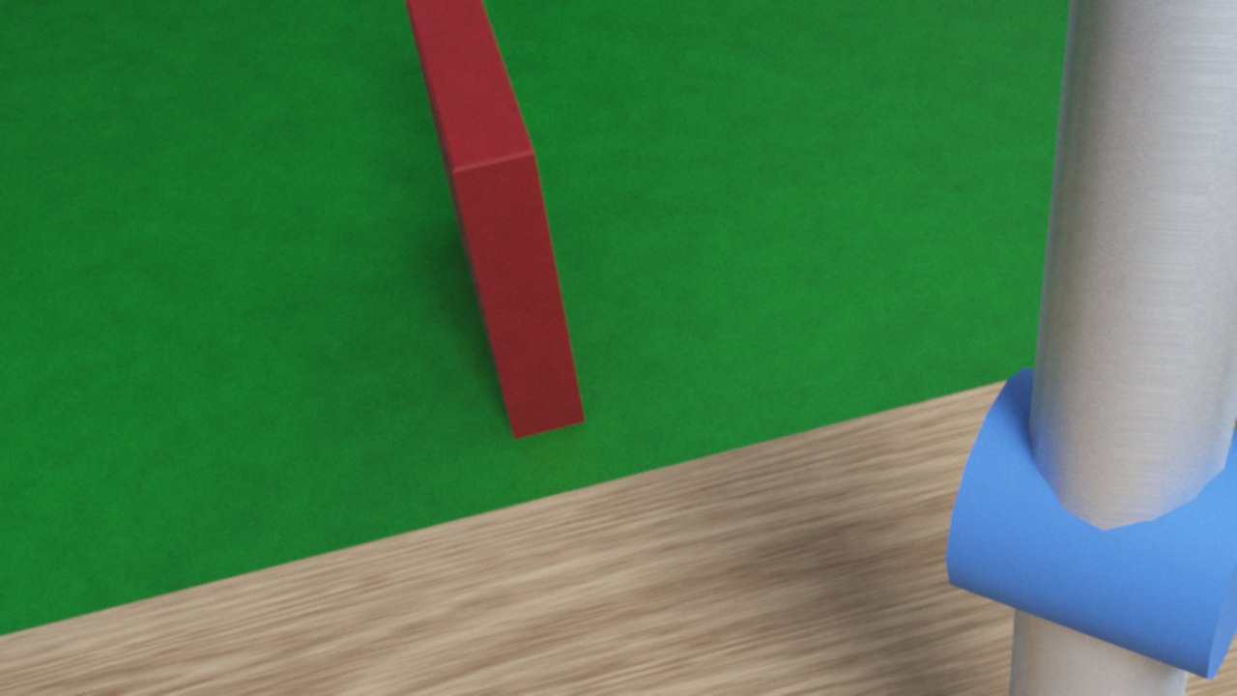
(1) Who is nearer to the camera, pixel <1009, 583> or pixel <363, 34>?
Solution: pixel <1009, 583>
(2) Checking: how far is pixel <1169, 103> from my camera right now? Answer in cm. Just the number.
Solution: 31
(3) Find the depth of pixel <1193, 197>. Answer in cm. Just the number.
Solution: 32
